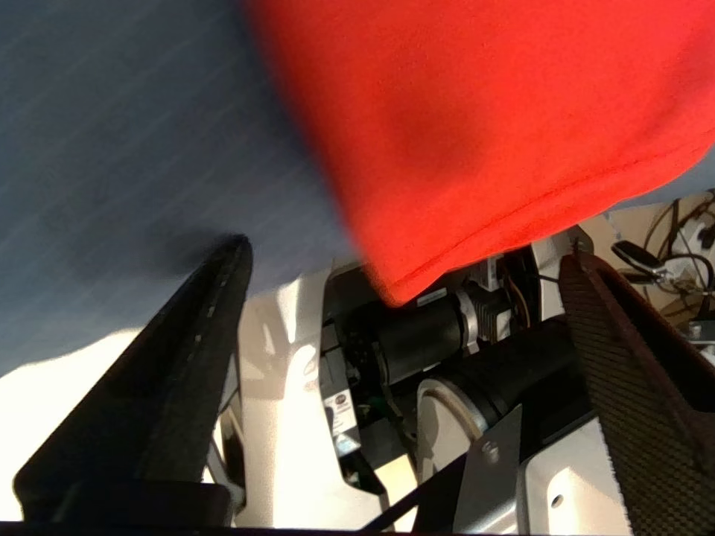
Taking depth into account, the spot at (338, 512) and the spot at (529, 455) are 14.9 inches apart.
The depth of the spot at (665, 423) is 2.9 inches.
The range from the camera to the spot at (125, 295) is 4.7 inches.
From the spot at (125, 295) to the spot at (71, 246) it is 0.9 inches.
From the camera's viewpoint, the farther of the spot at (338, 512) and the spot at (529, 455) is the spot at (338, 512).
The range from the camera to the spot at (156, 271) is 4.7 inches.
Between the spot at (672, 214) and the spot at (71, 246), the one that comes first in depth is the spot at (71, 246).
